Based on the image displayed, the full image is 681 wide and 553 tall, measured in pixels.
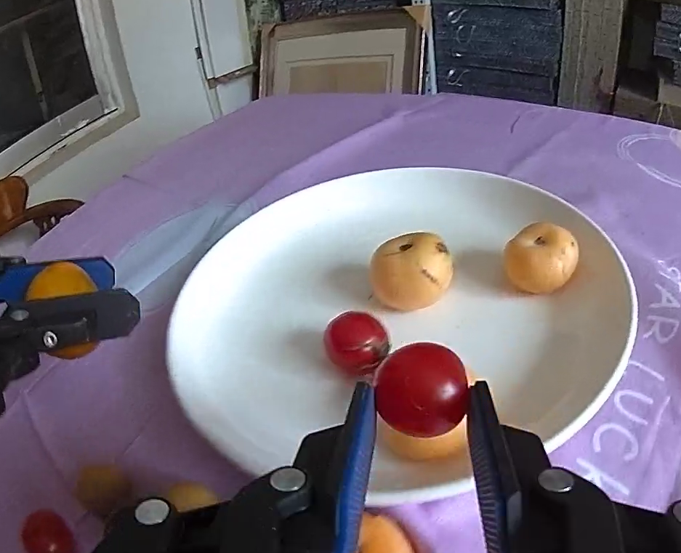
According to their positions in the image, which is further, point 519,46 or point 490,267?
point 519,46

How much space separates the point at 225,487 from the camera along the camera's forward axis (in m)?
0.196

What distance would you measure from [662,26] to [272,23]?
1.316 meters

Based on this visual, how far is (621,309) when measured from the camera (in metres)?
0.189

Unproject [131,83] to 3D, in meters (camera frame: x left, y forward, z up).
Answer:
(0.704, 1.252, 0.615)

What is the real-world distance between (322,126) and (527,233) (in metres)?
0.396

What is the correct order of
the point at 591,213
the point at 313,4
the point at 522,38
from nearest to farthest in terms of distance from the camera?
the point at 591,213, the point at 522,38, the point at 313,4

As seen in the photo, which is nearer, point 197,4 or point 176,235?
point 176,235

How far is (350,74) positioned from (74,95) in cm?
92.9

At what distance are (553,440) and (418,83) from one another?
1.278m

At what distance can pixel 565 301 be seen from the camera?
23.0 cm

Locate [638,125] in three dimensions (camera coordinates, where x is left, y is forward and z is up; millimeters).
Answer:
(-367, 450, 197)

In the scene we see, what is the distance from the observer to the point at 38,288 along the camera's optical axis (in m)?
0.156

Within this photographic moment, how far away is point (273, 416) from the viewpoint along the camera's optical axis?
21.2 centimetres

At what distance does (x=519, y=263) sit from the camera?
238 mm

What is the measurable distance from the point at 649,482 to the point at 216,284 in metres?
0.267

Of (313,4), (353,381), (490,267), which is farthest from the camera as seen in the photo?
(313,4)

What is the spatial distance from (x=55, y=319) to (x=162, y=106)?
1460mm

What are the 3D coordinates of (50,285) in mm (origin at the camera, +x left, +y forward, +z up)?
(122, 158, -3)

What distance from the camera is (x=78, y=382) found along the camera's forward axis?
27.5 centimetres

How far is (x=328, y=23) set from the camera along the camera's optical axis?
1332 mm

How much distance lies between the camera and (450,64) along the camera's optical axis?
4.127 feet

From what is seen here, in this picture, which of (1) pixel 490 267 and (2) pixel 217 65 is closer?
(1) pixel 490 267
